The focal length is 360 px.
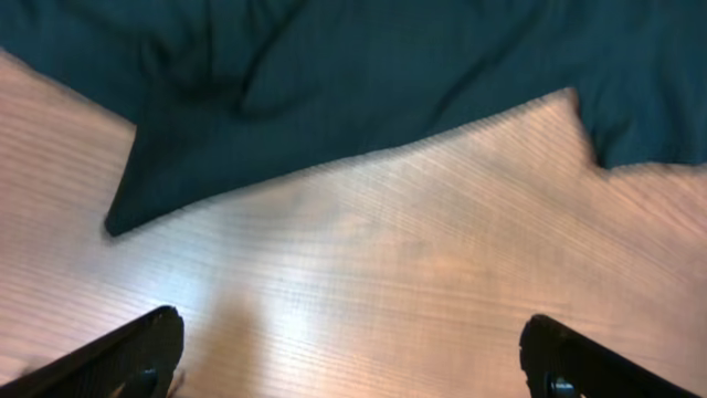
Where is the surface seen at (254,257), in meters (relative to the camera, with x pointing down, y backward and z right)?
(0.043, -0.270, -0.076)

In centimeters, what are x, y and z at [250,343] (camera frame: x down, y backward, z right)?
(11.6, -29.0, -8.5)

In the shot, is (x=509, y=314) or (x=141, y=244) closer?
(x=141, y=244)

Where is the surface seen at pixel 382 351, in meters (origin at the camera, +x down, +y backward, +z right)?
(0.134, -0.318, 0.025)

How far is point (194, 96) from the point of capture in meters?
0.213

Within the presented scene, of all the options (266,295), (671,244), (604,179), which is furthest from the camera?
(671,244)

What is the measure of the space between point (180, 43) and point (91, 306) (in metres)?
0.195

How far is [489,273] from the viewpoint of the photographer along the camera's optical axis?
1.043 ft

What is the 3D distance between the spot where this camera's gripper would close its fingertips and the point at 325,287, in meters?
0.199

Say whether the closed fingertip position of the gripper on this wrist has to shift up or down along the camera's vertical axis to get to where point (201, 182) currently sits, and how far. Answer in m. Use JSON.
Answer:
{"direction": "up", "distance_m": 0.044}

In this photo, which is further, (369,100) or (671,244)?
(671,244)

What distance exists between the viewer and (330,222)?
10.82 inches

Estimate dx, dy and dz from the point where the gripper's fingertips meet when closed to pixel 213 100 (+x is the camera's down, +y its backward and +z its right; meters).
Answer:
(-0.094, -0.120, -0.084)

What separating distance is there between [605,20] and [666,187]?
171 mm

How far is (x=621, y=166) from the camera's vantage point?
1.025ft

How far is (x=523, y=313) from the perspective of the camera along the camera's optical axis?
1.111 feet

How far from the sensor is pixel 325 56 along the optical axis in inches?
9.41

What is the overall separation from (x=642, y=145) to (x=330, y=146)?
0.880 ft

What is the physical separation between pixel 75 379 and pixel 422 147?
0.800 ft

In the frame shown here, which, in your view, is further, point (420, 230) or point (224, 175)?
point (420, 230)

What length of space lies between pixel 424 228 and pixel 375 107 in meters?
0.105

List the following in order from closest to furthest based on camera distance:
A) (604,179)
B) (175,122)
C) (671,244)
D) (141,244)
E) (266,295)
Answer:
1. (175,122)
2. (141,244)
3. (266,295)
4. (604,179)
5. (671,244)

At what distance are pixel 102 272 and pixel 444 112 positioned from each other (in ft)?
0.889

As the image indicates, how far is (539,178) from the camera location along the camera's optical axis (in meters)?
0.300

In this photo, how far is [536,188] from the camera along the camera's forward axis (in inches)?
11.92

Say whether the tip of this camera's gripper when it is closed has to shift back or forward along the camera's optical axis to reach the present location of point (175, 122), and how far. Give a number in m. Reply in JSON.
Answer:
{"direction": "forward", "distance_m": 0.113}

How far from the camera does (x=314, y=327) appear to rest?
0.298 m
